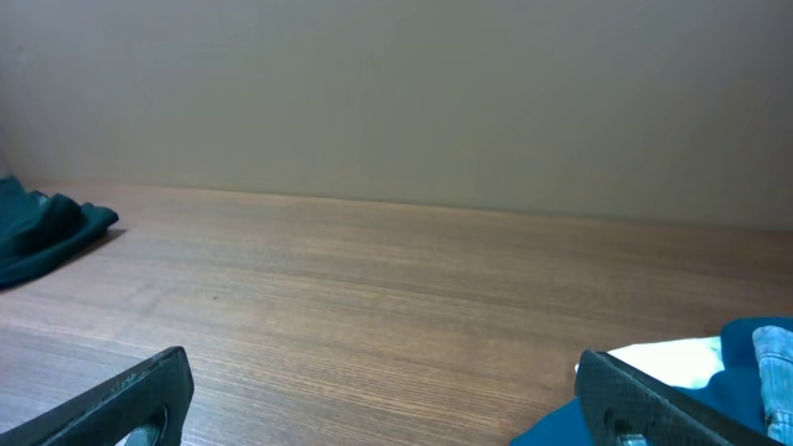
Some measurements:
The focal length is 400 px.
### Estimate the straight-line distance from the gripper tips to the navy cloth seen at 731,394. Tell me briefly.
30.0 cm.

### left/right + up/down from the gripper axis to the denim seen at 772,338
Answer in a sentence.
Go 28.2 cm to the right and 13.2 cm down.

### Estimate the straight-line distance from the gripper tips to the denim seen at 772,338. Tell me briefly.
35.3 cm.

